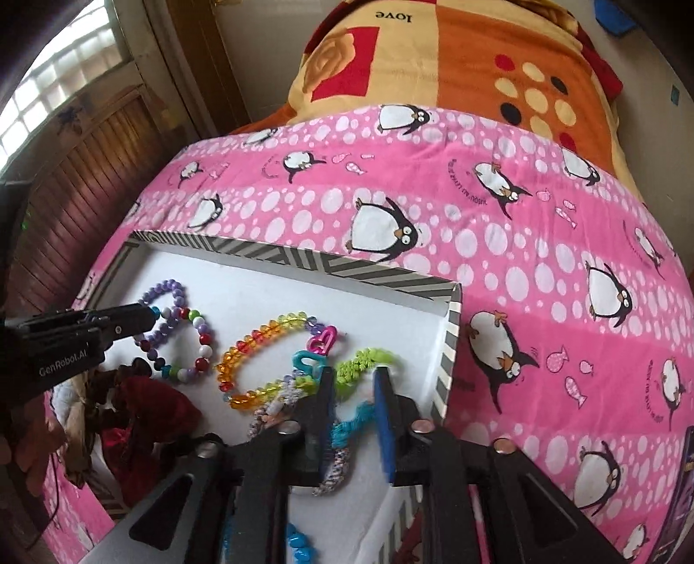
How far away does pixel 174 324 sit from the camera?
0.184 meters

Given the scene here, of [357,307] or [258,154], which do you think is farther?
[258,154]

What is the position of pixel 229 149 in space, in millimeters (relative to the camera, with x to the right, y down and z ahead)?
(-166, -218, 298)

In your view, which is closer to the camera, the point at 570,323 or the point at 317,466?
the point at 317,466

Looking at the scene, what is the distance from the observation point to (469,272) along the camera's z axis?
168mm

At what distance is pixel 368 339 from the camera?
15.8 cm

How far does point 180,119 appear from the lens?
40.5cm

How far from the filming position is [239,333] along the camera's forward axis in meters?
0.173

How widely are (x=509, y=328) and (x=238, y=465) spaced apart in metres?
0.161

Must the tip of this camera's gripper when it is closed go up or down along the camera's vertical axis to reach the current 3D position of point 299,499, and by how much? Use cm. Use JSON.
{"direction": "down", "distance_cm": 6.9}

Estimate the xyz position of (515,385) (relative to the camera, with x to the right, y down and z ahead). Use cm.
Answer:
(9.9, 4.7, 13.2)

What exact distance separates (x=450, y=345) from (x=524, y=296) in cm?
8.1

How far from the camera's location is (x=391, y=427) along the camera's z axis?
77 millimetres

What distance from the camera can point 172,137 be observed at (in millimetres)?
413

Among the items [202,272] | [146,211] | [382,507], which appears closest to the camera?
[382,507]

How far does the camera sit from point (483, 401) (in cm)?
13.3

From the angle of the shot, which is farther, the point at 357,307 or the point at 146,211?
the point at 146,211

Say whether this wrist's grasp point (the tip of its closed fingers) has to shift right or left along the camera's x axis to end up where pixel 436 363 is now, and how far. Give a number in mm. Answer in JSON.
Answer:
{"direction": "right", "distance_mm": 47}

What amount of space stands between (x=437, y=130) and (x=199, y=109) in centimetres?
58.0

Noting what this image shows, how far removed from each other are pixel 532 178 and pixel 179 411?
1.075 feet

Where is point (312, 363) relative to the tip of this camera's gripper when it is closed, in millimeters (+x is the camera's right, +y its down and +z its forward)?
(-22, -4, 24)

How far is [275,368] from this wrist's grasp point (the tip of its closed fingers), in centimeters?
5.5

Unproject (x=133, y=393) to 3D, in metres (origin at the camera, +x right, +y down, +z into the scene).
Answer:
(-0.146, 0.058, 0.131)

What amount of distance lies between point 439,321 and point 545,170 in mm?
185

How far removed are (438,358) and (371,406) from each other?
0.045 metres

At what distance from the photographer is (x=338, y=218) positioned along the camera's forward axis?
0.656 feet

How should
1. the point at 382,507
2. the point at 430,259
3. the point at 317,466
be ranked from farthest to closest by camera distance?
the point at 430,259 → the point at 382,507 → the point at 317,466
